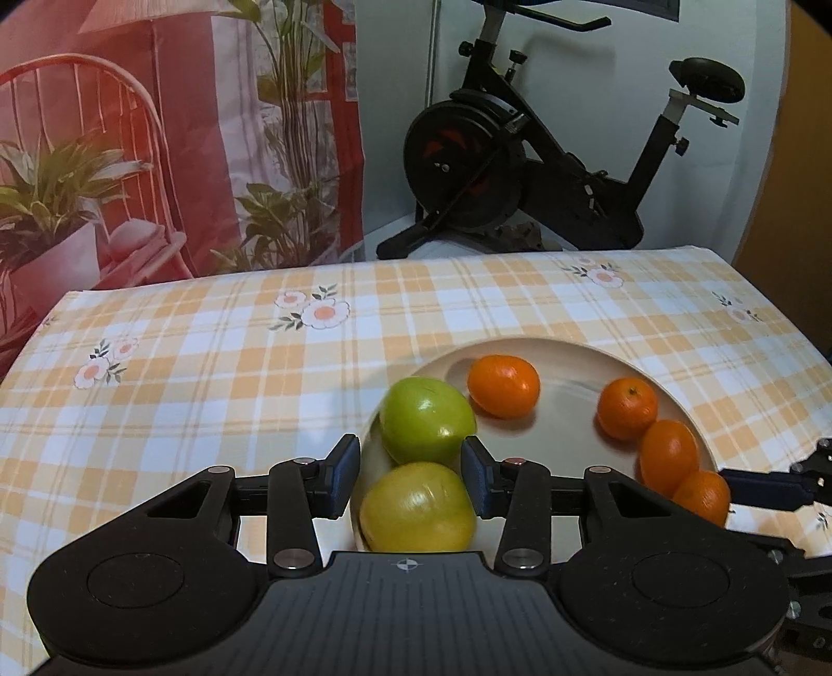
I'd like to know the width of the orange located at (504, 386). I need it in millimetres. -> Around 40 millimetres, I'd say.
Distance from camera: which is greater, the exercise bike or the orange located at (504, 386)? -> Farther: the exercise bike
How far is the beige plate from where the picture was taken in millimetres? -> 207 millimetres or so.
